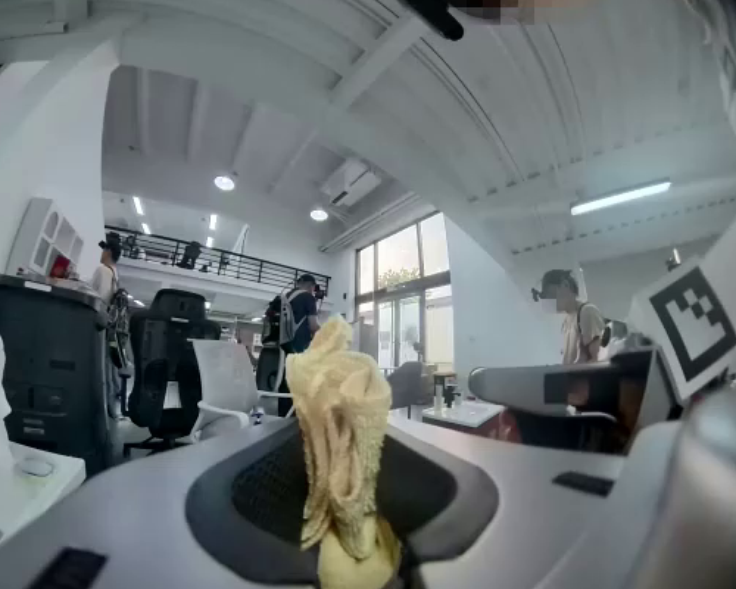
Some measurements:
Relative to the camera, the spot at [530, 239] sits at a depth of 2.98 meters.
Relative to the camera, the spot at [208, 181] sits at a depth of 4.36 meters.
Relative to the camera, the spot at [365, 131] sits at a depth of 1.36 meters.
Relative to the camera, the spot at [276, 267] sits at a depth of 5.78 meters.
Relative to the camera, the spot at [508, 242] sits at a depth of 3.14 meters.
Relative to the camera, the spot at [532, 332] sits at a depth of 3.17 meters.
